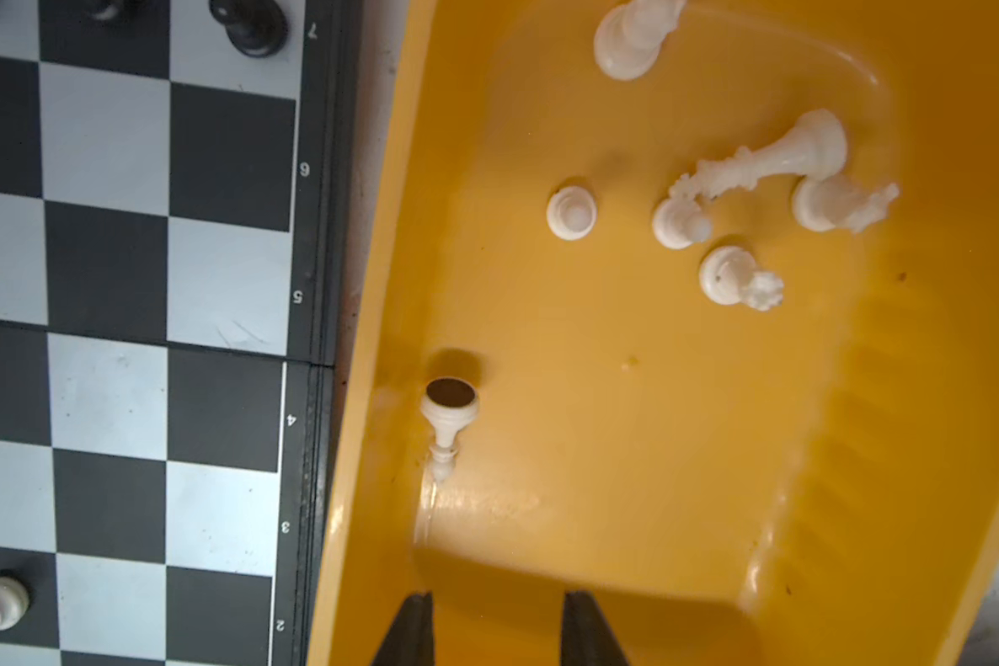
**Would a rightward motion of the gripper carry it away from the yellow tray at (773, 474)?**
No.

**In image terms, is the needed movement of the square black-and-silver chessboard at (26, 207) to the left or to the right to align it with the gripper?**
Right.

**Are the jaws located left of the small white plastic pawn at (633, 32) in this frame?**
Yes.

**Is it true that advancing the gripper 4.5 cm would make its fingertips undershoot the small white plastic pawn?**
Yes.

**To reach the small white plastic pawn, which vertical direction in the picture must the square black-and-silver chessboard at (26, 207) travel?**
Up.

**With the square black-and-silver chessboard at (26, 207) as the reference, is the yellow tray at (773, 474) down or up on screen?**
Down.

